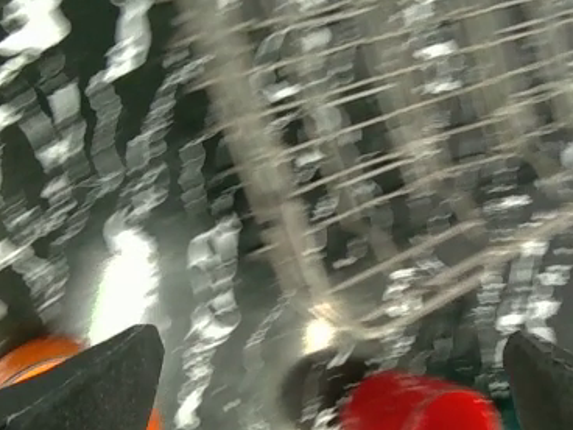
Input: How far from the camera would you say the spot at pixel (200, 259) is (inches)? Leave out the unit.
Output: 16.1
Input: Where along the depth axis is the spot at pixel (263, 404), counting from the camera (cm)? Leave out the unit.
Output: 42.7
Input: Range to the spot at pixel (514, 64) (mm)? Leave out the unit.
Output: 536
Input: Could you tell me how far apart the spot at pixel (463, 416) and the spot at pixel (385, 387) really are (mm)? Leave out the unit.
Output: 64
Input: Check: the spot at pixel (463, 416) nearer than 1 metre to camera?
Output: yes
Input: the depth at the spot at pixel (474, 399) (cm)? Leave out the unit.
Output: 40.9
